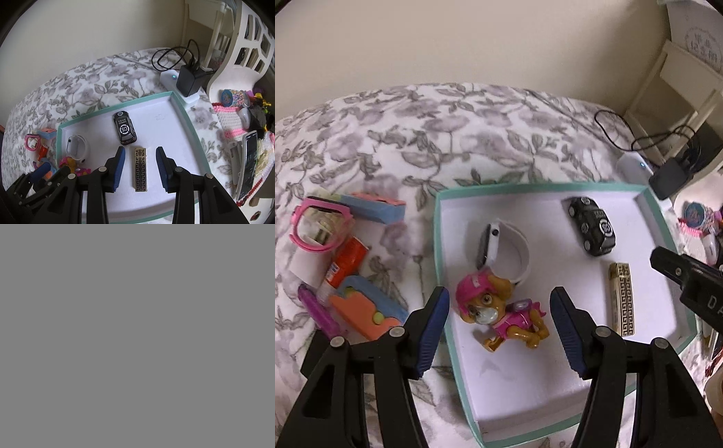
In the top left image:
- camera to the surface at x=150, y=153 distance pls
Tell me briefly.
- The depth is 19.7 centimeters.
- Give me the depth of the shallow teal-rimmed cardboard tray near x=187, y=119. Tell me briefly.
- 19.8 centimeters from the camera.
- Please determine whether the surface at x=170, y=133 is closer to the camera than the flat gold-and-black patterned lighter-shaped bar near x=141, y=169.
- no
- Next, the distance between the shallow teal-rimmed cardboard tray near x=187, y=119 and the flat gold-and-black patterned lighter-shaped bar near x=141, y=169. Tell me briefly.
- The distance is about 13.1 centimeters.
